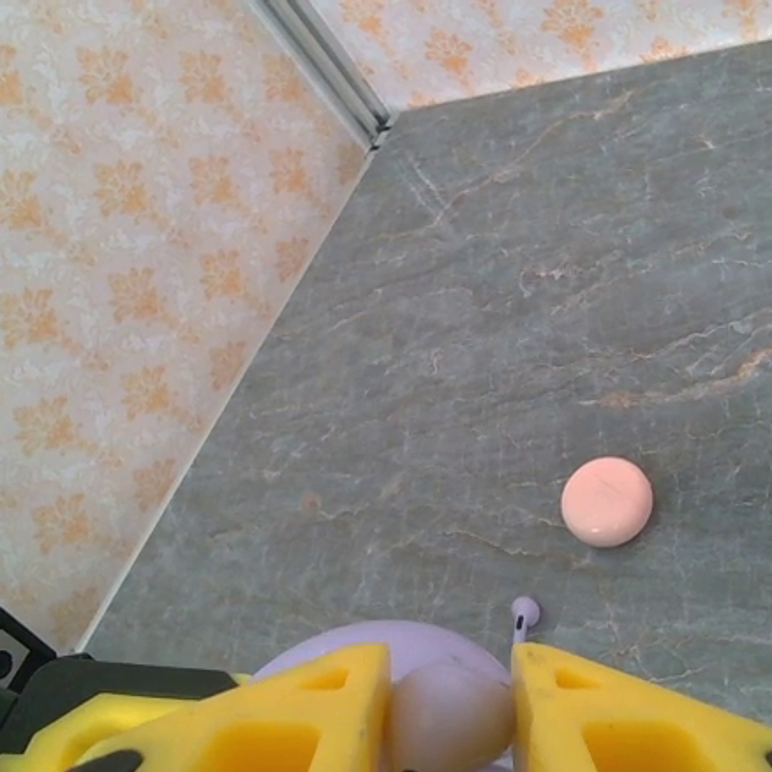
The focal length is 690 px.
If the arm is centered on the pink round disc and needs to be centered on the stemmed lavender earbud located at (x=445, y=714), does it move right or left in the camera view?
Left.

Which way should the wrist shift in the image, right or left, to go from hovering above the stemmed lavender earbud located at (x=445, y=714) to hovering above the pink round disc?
Right.

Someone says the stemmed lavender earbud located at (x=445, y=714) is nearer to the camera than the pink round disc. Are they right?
Yes.

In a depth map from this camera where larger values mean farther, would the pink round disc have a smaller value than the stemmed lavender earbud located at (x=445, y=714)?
No.

